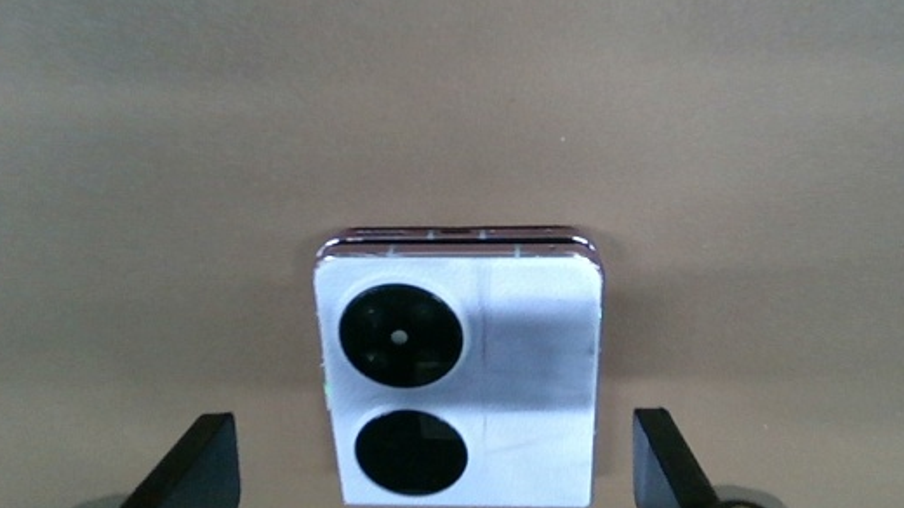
- Estimate how much forward motion is left before the fingertips come level with the lavender folded phone seen at 456,378.
- 13mm
- How should I move — left/right, up/down — so the gripper aims at the lavender folded phone seen at 456,378?
- right by 5mm, up by 5mm
